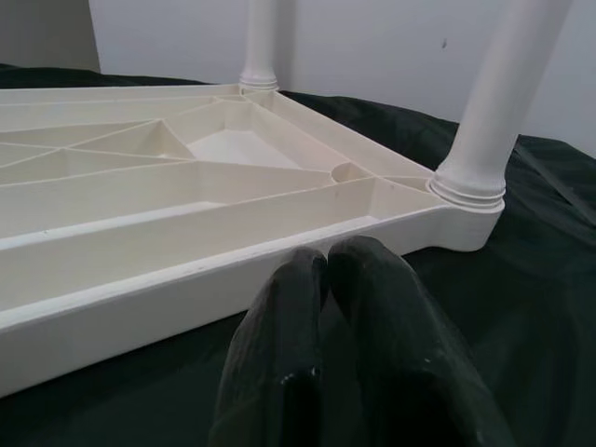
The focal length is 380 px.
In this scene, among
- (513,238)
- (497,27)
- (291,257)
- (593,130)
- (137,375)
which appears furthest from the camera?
(593,130)

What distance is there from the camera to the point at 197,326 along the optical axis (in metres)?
0.179

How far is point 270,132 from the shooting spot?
1.357 ft

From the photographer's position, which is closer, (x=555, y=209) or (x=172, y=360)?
(x=172, y=360)

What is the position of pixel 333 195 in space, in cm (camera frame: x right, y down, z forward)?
(2.5, -1.7, 26.0)

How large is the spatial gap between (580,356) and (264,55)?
432 mm

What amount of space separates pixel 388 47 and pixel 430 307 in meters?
0.472

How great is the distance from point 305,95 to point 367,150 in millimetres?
211

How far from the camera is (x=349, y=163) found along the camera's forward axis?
303mm

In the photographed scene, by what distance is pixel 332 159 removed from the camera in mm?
330

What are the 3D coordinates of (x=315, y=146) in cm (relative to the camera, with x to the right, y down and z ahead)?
(1.6, -6.8, 35.0)

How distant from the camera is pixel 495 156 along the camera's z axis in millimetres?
243

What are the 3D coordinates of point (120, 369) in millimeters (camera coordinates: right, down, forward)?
(-75, 63, 159)

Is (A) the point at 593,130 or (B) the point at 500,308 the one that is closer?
(B) the point at 500,308

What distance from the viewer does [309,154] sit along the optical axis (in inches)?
14.04

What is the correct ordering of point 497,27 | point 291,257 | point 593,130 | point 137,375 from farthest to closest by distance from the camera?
point 593,130
point 497,27
point 137,375
point 291,257

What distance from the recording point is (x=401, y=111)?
0.491m

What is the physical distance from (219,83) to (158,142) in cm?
23.2

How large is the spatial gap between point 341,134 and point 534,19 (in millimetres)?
181

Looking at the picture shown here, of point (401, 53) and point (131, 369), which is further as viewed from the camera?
point (401, 53)

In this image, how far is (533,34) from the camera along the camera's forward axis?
208 millimetres

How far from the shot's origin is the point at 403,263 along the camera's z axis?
0.273 ft
